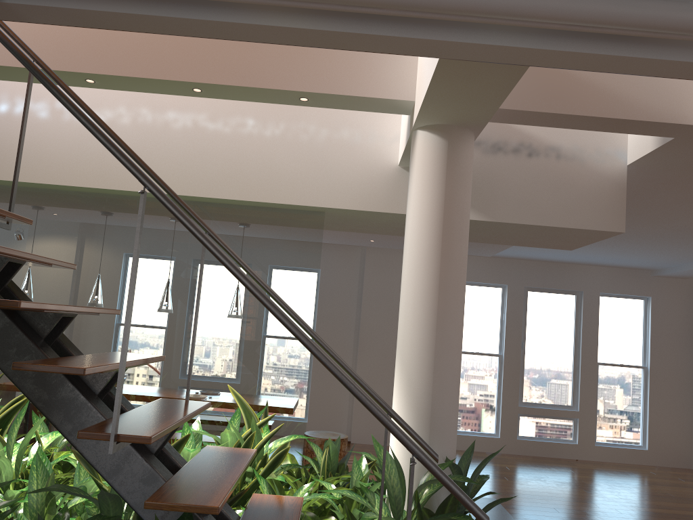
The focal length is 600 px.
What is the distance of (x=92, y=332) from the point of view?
12.6 ft

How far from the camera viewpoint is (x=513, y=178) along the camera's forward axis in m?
3.84

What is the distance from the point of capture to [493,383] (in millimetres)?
8452

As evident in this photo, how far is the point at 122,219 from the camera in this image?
3913mm

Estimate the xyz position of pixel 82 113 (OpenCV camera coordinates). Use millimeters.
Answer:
(-739, -411, 1683)

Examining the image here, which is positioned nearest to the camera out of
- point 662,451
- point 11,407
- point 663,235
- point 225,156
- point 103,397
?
point 103,397

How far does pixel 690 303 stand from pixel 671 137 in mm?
6242

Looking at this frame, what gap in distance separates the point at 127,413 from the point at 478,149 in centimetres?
274

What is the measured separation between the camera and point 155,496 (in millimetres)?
1634

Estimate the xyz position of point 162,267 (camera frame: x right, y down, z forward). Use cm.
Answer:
(-119, 5, 388)

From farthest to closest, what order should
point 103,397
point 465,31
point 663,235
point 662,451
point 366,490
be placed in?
point 662,451, point 663,235, point 366,490, point 103,397, point 465,31

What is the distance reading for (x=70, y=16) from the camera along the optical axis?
1586 mm

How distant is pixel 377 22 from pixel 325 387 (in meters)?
7.20

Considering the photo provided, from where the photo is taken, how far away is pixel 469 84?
8.28ft

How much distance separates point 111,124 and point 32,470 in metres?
2.23

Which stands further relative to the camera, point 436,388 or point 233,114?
point 233,114

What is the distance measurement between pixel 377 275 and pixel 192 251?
4.73m

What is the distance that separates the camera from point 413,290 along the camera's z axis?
297 cm

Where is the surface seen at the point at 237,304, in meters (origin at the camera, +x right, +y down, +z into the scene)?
(-0.70, 0.29, 3.86)

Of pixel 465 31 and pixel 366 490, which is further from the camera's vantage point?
pixel 366 490

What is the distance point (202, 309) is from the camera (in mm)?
3855

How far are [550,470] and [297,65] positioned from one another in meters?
6.27

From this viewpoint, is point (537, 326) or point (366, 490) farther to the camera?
point (537, 326)
